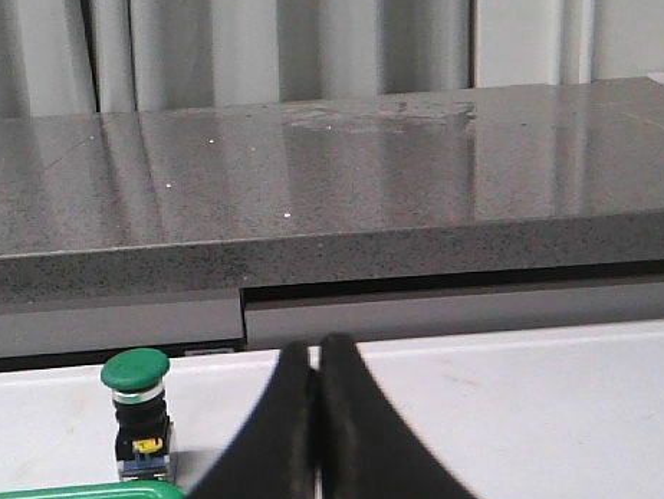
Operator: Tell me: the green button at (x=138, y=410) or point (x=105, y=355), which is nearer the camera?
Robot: The green button at (x=138, y=410).
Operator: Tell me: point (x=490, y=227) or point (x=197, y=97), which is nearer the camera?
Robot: Point (x=490, y=227).
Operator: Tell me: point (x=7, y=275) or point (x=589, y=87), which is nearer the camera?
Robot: Point (x=7, y=275).
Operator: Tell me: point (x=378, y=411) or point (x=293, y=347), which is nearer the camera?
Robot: Point (x=378, y=411).
